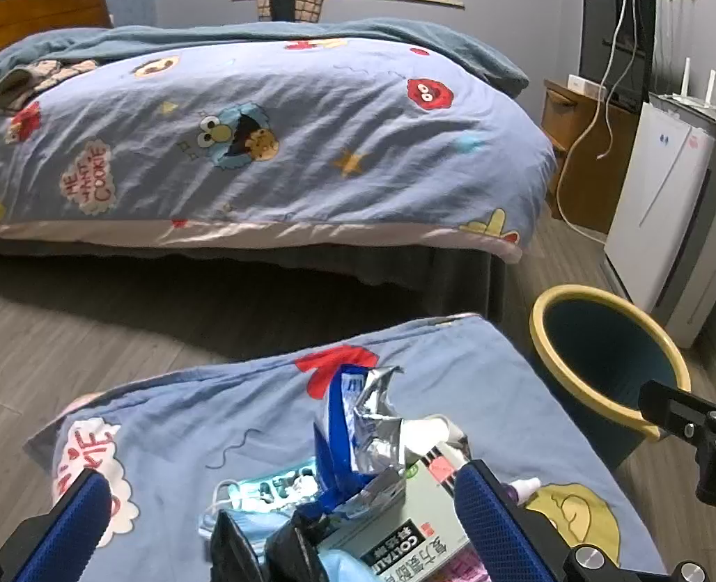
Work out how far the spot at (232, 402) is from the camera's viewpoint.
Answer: About 0.398 metres
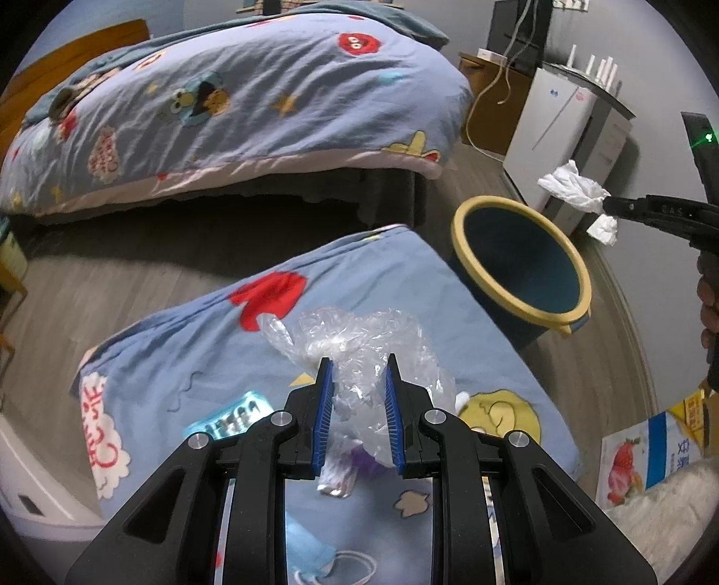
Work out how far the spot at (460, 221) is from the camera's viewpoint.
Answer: About 0.377 metres
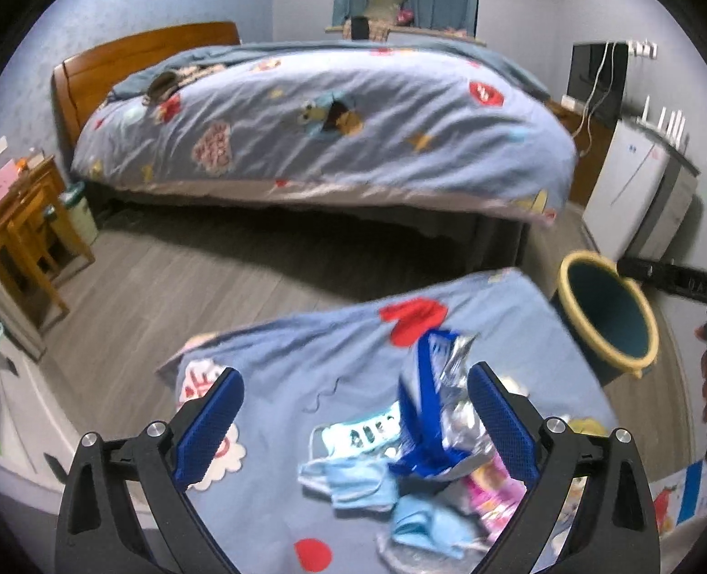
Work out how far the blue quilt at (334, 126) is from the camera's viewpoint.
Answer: About 0.511 metres
